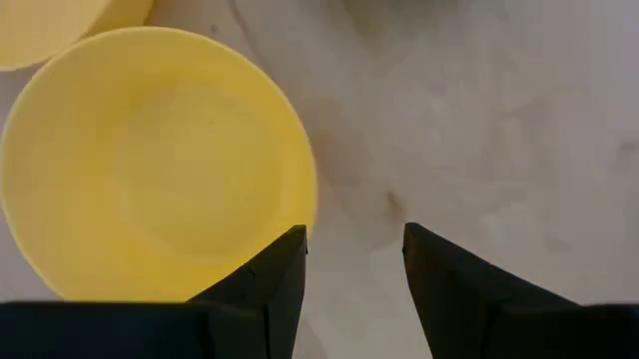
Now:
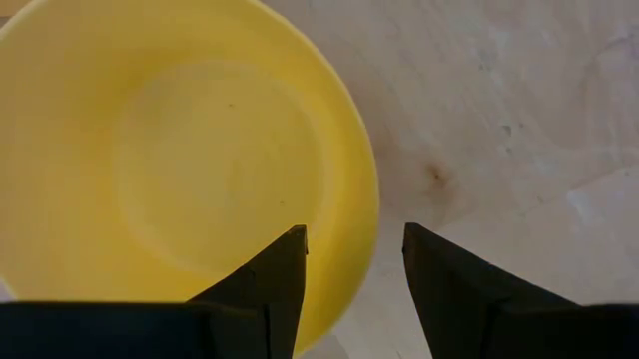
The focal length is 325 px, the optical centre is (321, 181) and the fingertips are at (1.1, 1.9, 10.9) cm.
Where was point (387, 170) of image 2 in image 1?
[356, 195]
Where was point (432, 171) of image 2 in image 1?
[389, 197]
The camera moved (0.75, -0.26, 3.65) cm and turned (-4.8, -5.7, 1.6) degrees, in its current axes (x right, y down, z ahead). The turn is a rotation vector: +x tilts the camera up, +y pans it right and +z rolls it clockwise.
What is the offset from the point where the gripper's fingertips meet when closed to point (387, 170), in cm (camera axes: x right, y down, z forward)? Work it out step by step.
Same point in image 1: (356, 195)
Lens distortion: small
Without the rotation = (356, 195) rotated by (4.8, 5.7, -1.6) degrees = (389, 166)
Shift in y = 166 - 170 = -4 px, too small to triangulate
Estimated depth ≈ 12.8 cm
Right of the camera = (x - centre x) × depth / focal length = (387 - 321) × 12.8 / 325 = 2.6 cm
Down from the camera = (y - centre y) × depth / focal length = (170 - 181) × 12.8 / 325 = -0.4 cm
Offset = (right, down, depth) - fingertips = (2.6, -0.4, 12.8) - (1.1, 1.9, 10.9) = (1.5, -2.3, 1.9) cm
Would the fingertips close on that exact spot? no
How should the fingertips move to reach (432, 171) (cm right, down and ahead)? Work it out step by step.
Same point in image 1: (389, 197)
Lens distortion: small
Without the rotation = (389, 197) rotated by (4.8, 5.7, -1.6) degrees = (424, 167)
Shift in x = 424 - 432 = -8 px, too small to triangulate
Estimated depth ≈ 12.6 cm
Right of the camera = (x - centre x) × depth / focal length = (432 - 321) × 12.6 / 325 = 4.3 cm
Down from the camera = (y - centre y) × depth / focal length = (171 - 181) × 12.6 / 325 = -0.4 cm
Offset = (right, down, depth) - fingertips = (4.3, -0.4, 12.6) - (1.1, 1.9, 10.9) = (3.2, -2.3, 1.7) cm
Would the fingertips close on that exact spot? no
